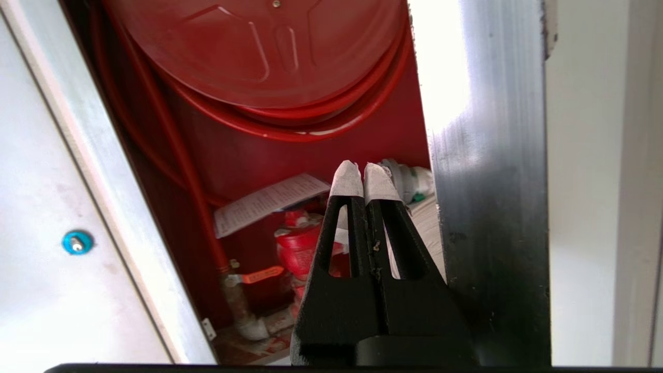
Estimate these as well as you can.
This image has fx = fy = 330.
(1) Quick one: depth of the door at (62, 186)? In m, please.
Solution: 0.624 metres
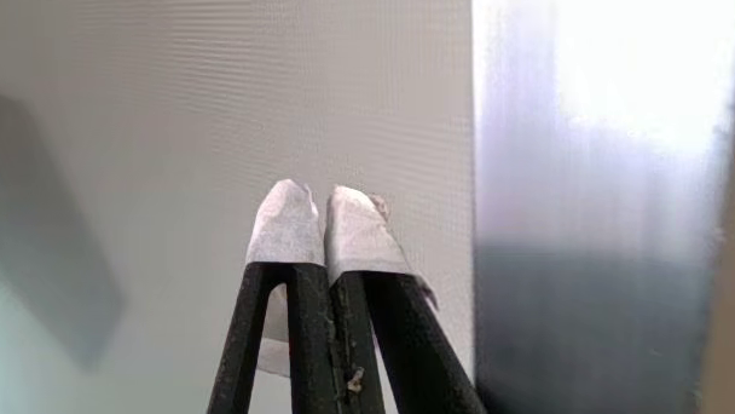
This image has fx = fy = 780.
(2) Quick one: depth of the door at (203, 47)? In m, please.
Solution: 0.342 metres
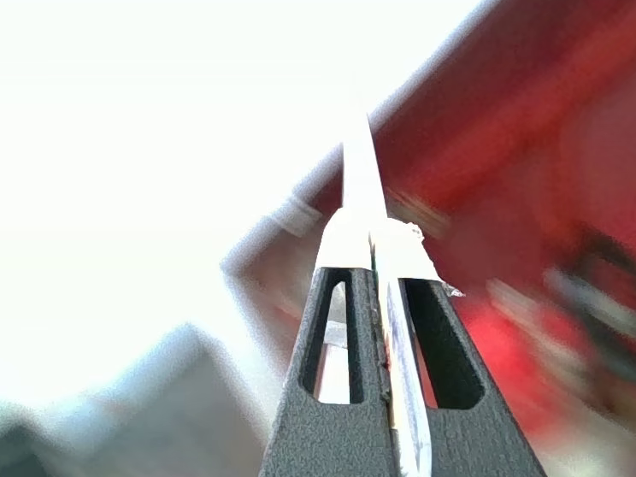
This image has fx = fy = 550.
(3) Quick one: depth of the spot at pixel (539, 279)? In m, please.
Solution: 0.476 metres
